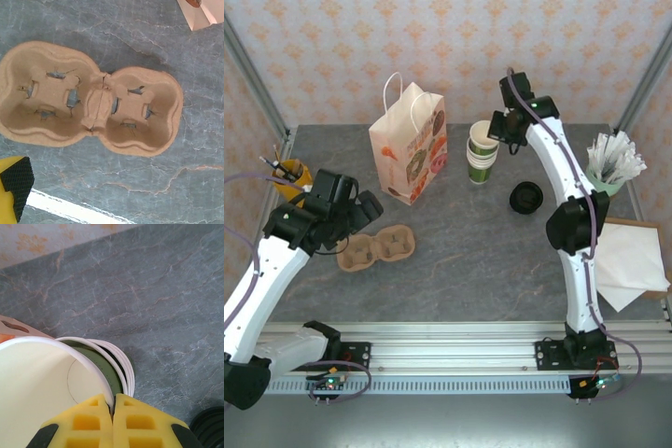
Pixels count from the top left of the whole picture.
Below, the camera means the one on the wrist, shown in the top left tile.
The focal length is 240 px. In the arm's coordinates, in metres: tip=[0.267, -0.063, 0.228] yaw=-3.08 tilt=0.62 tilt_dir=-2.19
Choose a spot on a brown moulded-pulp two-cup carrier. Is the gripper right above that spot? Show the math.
Brown moulded-pulp two-cup carrier: at (86, 99)
Where the gripper would land: (80, 115)
Offset right in the picture: about 0.005 m
Offset up in the picture: about 0.019 m
Picture right, in the arm's axes = (cos(yaw), sin(yaw)) = (cos(-3.08), sin(-3.08)) = (-0.998, -0.062)
Picture up, in the arm's axes = (-sin(yaw), cos(yaw)) = (0.062, -0.998)
Move = offset right * picture right + offset up * picture up = 0.005 * (-0.998, -0.062) + 0.019 * (0.062, -0.998) = (-0.004, -0.019) m
New position = tip + move = (0.267, -0.063) + (-0.004, -0.019) = (0.263, -0.082) m
Distance to move = sqrt((-0.004)^2 + (-0.019)^2) = 0.019 m
Lined up (within 0.02 m)? 0.019 < 0.02, so yes
